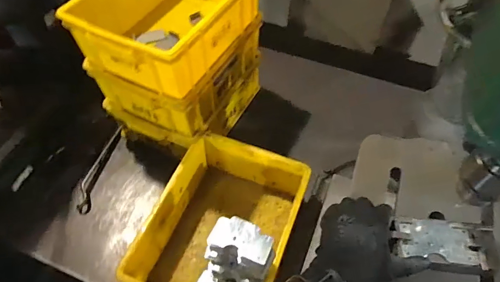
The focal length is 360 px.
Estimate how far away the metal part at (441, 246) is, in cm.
44.6
